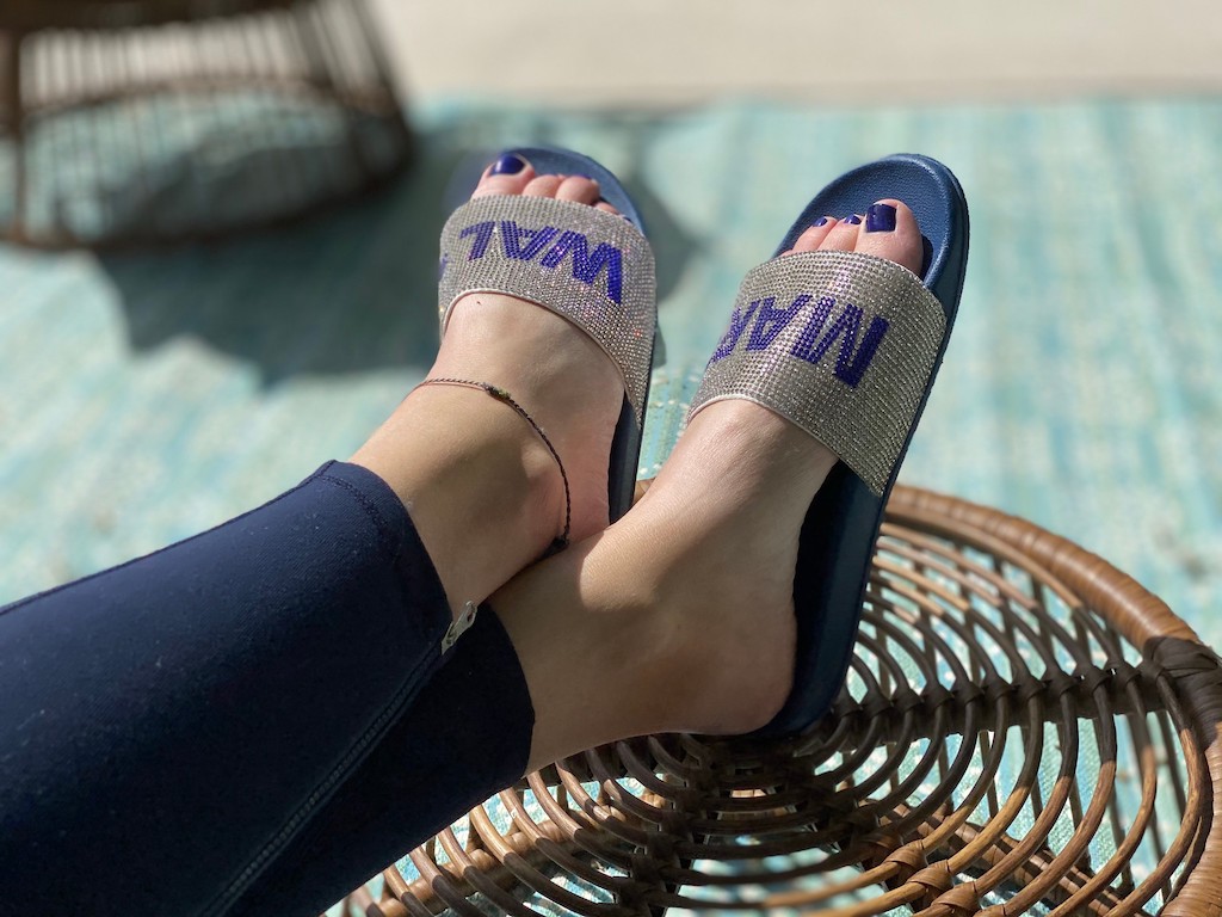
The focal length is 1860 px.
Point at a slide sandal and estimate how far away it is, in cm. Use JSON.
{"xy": [845, 389], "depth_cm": 78.0}
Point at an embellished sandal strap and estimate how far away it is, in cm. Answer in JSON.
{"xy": [832, 352], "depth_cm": 78.3}
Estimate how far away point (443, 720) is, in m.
0.700
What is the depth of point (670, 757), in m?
0.777
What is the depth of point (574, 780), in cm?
77.2
